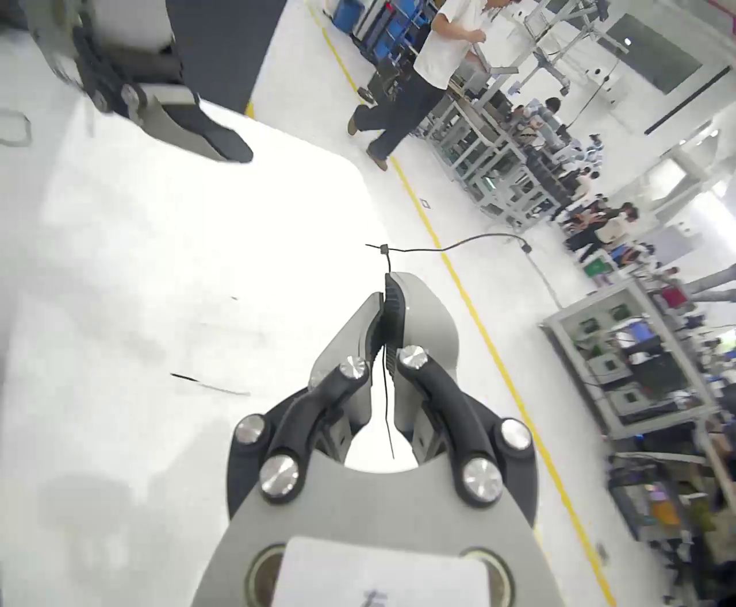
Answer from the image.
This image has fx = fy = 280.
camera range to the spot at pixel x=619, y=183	4.93 m.
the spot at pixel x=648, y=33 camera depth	4.04 m.
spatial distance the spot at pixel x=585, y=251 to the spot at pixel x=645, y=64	3.36 m.
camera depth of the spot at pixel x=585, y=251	5.33 m.
